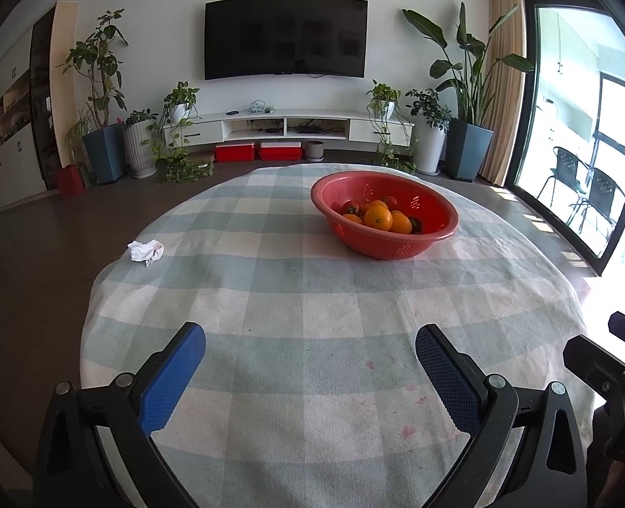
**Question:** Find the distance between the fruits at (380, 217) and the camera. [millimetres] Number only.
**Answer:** 293

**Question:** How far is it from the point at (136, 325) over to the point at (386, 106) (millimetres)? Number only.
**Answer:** 2023

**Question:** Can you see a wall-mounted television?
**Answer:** Yes

